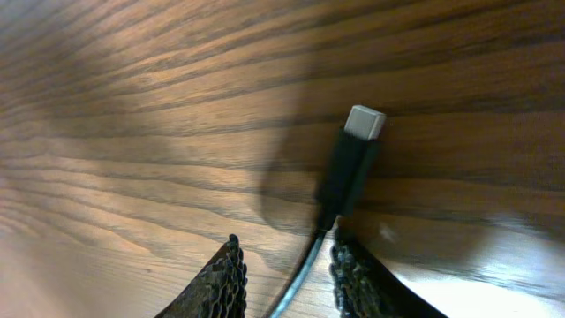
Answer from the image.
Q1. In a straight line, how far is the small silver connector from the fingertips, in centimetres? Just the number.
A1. 5

